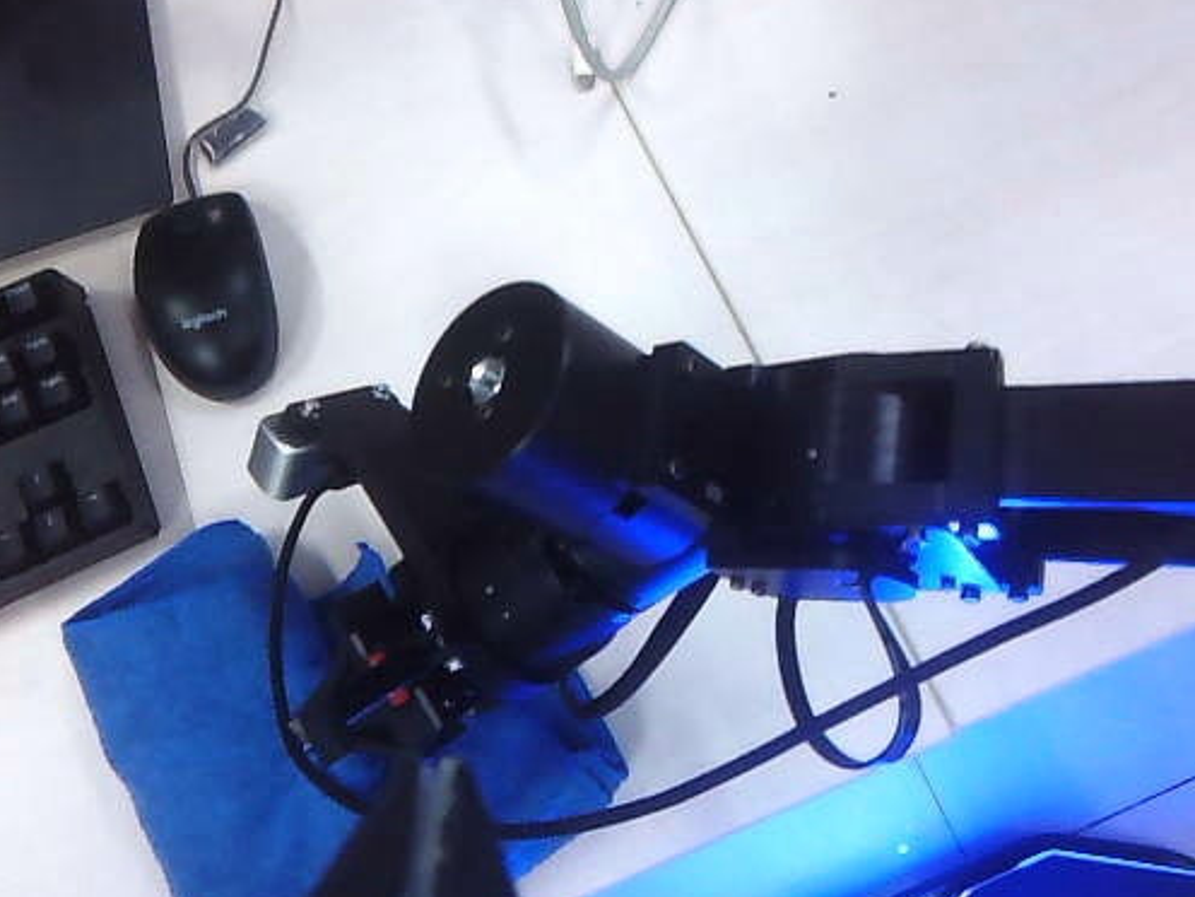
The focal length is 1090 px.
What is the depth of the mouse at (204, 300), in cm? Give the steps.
Real size ≈ 5.9 cm
Edge pixels: (143, 316), (271, 284)
Size in the image = √((271 − 143)² + (316 − 284)²) = 132 px
Distance = focal length × real size ÷ size in the image = 1090 × 5.9 ÷ 132 = 48.7 cm
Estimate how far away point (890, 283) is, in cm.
51.4
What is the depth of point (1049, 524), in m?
0.264
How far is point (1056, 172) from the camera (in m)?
0.529
